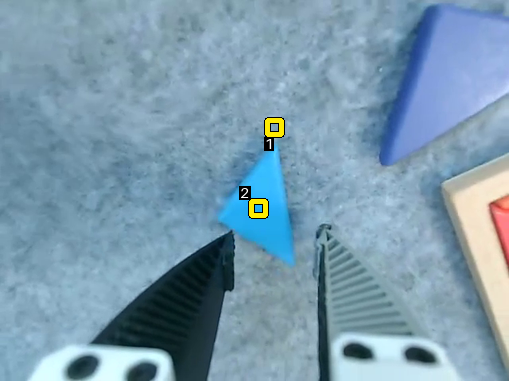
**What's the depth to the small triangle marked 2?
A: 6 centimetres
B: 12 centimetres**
B: 12 centimetres

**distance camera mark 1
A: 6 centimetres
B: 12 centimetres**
B: 12 centimetres

